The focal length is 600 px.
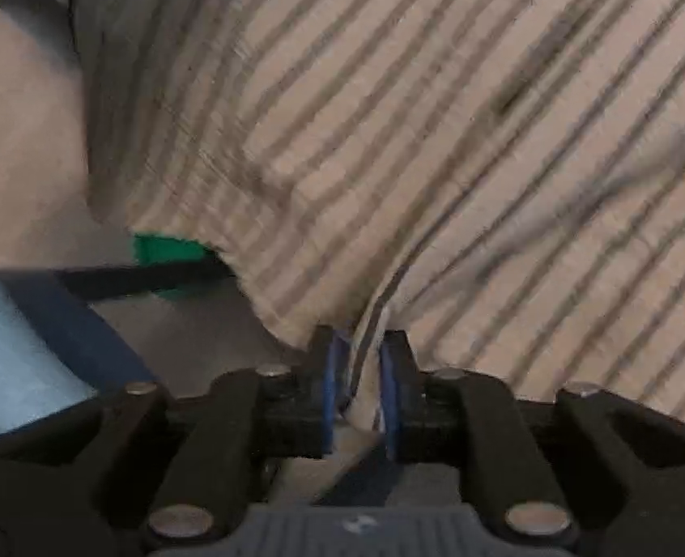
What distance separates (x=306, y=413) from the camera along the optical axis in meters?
0.093

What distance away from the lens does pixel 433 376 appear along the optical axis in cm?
10.3

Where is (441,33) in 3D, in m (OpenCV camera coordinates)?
(0.027, -0.066, 0.155)

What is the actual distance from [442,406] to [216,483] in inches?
1.73

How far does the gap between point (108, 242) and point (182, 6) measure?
2.110 ft

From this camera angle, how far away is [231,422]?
8.1 cm

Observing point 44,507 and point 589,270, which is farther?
point 589,270

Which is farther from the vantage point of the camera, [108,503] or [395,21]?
[395,21]

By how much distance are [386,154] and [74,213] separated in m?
0.739

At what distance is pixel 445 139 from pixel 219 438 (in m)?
0.104

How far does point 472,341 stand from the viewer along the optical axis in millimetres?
155

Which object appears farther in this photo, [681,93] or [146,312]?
[146,312]

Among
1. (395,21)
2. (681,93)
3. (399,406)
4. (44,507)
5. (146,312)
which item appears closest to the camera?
(44,507)

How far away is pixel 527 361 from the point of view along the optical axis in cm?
15.0

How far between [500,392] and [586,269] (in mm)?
66

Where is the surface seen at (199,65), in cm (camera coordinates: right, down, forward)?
(-4.6, -6.7, 18.4)

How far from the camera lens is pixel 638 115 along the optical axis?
0.134 metres

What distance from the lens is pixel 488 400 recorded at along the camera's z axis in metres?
0.090

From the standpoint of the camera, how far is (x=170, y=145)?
201 millimetres

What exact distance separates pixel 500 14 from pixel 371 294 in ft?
0.272

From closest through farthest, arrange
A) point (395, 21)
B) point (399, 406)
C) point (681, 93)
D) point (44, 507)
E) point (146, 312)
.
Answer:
point (44, 507), point (399, 406), point (681, 93), point (395, 21), point (146, 312)

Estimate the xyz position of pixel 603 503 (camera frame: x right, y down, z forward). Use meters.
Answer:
(0.030, 0.027, 0.063)

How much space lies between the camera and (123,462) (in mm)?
69
